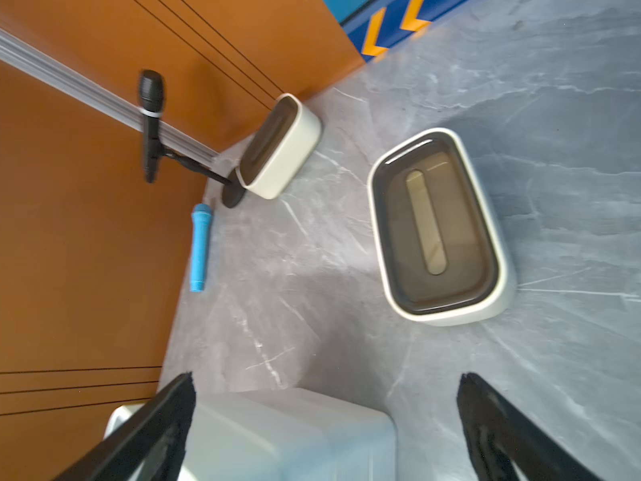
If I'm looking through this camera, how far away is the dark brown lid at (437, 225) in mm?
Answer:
around 289 mm
